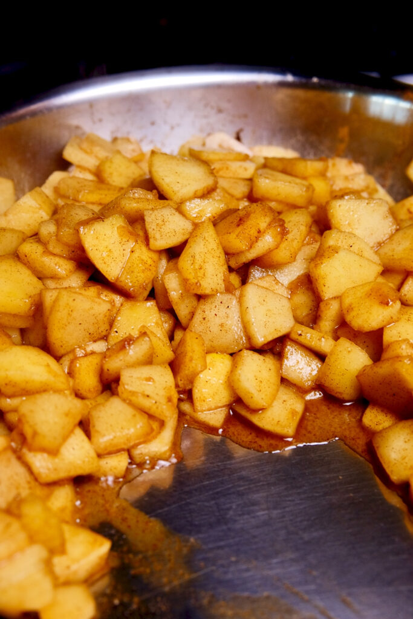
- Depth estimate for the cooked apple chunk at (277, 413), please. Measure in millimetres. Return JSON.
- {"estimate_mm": 313}
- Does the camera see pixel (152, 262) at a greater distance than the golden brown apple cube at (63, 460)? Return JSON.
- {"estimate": true}
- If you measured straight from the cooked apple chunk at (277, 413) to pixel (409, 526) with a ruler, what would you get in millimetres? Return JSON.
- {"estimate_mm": 60}
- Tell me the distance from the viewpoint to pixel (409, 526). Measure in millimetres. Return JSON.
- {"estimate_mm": 289}
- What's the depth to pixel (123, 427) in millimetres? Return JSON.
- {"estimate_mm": 294}
